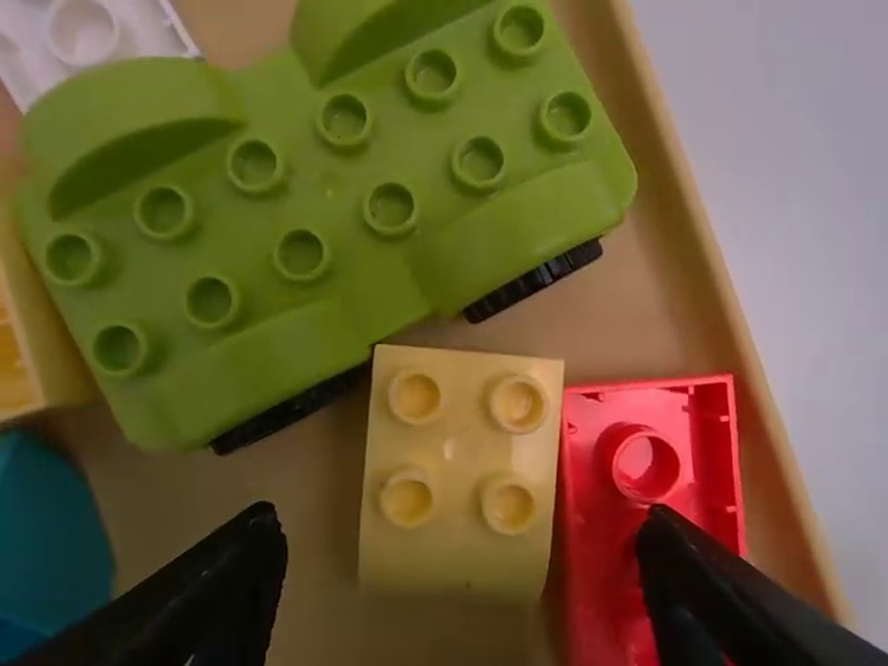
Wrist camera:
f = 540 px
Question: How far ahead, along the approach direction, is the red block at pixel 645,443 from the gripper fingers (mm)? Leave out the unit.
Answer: 12

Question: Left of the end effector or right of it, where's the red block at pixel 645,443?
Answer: right

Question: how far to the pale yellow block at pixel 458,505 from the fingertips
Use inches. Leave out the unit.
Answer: 0.3

